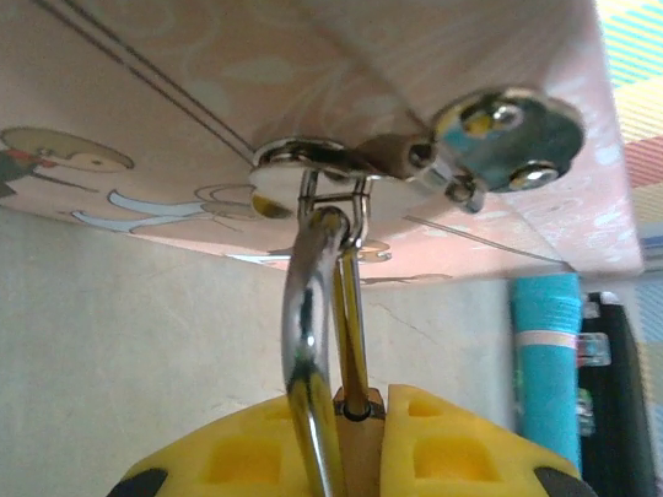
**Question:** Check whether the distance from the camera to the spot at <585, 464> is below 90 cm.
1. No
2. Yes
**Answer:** 2.

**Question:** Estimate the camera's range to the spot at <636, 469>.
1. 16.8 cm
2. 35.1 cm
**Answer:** 2.

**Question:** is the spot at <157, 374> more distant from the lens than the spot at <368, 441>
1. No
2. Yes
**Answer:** 2.

